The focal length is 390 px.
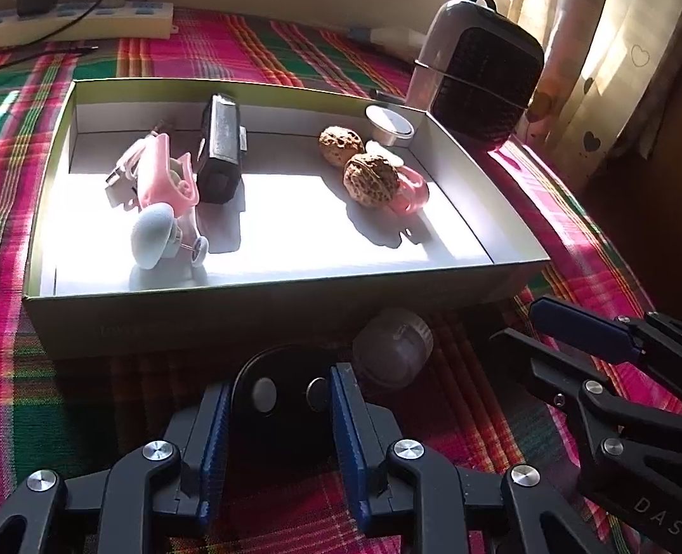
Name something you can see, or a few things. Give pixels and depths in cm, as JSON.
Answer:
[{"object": "black disc", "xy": [281, 403], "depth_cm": 10.6}, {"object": "small white cap", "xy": [393, 349], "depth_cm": 13.6}, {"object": "shallow box", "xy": [281, 314], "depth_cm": 13.1}]

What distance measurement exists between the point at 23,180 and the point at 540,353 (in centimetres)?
24.8

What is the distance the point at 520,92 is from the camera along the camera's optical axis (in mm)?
307

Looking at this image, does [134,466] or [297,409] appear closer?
[134,466]

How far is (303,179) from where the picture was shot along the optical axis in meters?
0.22

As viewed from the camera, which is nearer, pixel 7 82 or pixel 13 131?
pixel 13 131

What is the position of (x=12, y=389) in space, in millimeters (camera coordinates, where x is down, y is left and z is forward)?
(39, 108, 92)

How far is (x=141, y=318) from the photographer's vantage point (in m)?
0.10

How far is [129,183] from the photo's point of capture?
0.17 metres

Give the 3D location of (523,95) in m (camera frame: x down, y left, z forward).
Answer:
(-0.166, -0.176, 0.310)

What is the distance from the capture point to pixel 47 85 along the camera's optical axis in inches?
7.92

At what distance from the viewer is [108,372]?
4.42 inches

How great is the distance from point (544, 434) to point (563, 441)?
0.054 ft

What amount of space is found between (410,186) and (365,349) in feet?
0.38

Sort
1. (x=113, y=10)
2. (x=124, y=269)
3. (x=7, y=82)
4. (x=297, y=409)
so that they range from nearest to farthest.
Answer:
(x=297, y=409)
(x=124, y=269)
(x=7, y=82)
(x=113, y=10)

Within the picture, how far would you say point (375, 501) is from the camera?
0.07 metres

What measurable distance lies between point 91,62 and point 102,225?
8.12 inches

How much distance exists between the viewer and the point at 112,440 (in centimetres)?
10.0
